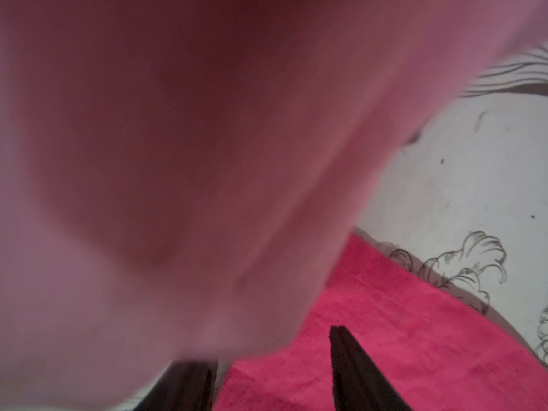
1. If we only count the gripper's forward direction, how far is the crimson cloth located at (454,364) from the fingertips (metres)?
0.019 m
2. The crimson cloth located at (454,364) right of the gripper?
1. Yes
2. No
1.
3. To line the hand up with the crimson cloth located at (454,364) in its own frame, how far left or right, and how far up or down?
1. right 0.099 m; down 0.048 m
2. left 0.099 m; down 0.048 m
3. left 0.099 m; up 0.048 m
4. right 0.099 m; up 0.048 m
1.
